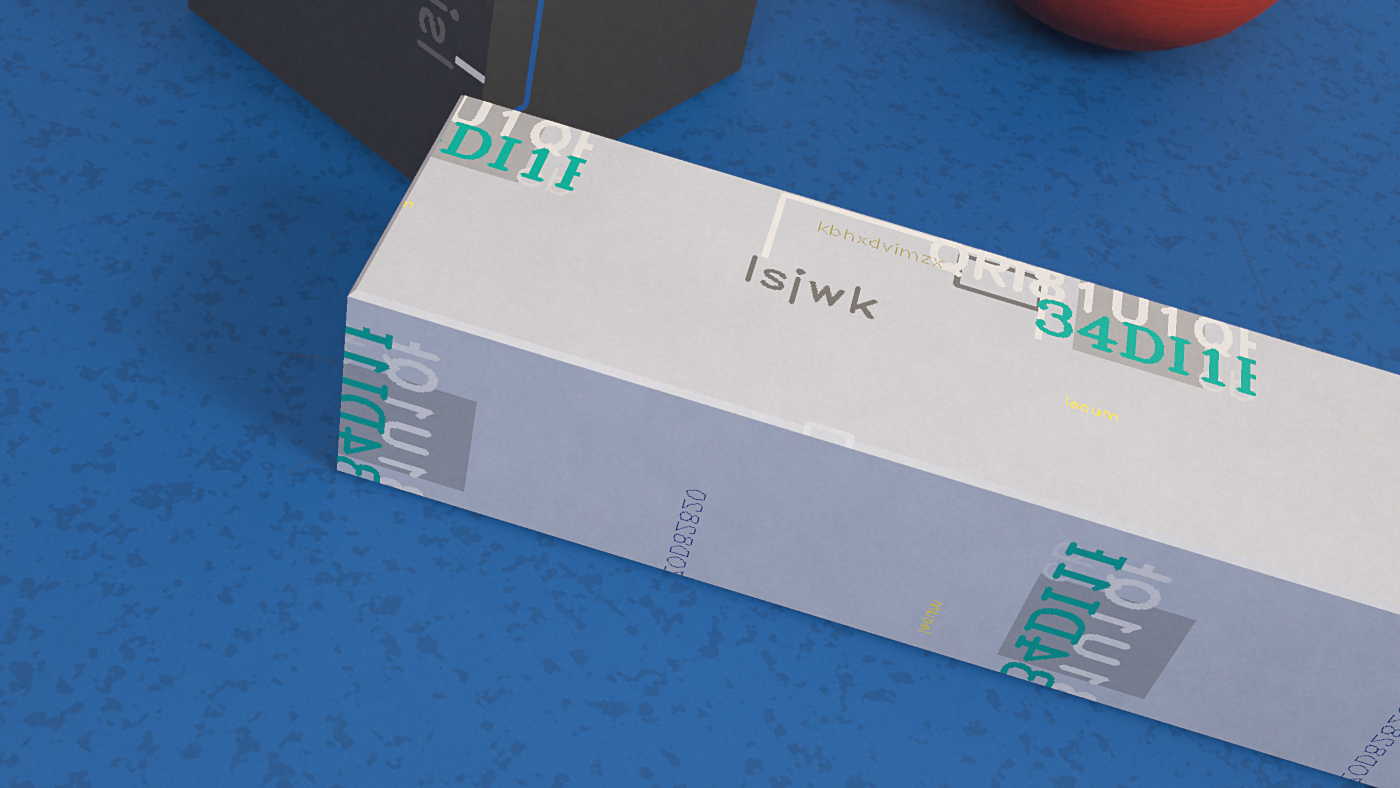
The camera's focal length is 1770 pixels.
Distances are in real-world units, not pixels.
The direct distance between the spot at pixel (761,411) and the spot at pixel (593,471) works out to 3 centimetres.
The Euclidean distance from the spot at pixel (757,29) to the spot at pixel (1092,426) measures 14 centimetres.
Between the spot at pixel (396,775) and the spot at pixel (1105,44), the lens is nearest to the spot at pixel (396,775).
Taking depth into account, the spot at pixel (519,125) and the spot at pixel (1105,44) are 15 centimetres apart.
